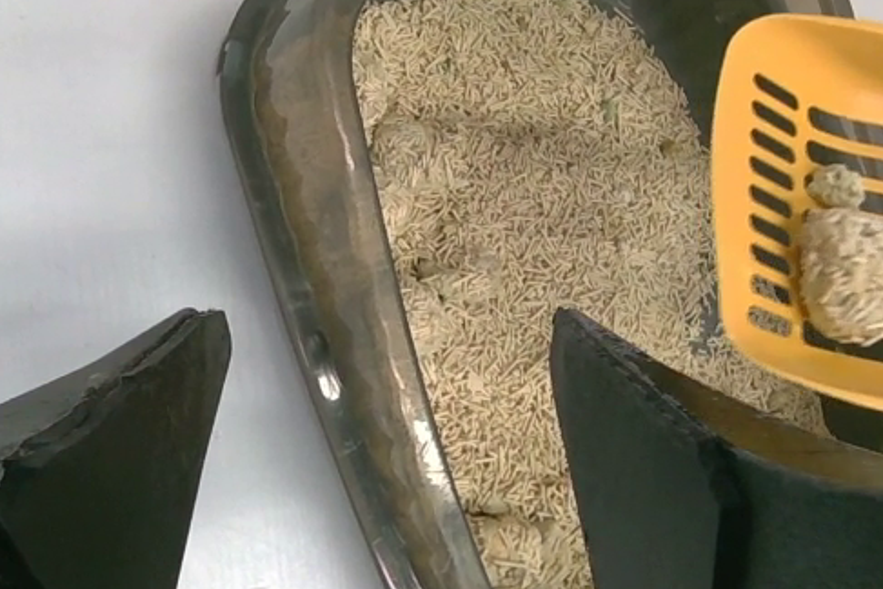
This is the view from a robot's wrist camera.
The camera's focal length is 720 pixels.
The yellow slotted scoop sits 14.2 cm from the gripper's fingertips.
